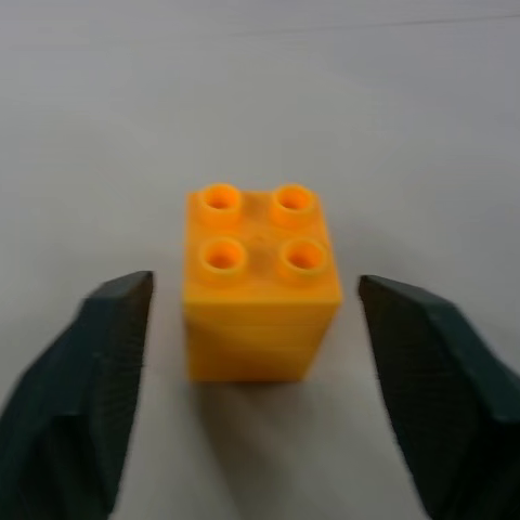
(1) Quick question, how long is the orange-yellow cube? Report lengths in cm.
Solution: 4.6 cm
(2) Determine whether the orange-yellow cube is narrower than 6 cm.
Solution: Yes
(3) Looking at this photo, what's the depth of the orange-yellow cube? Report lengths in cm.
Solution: 8.6 cm
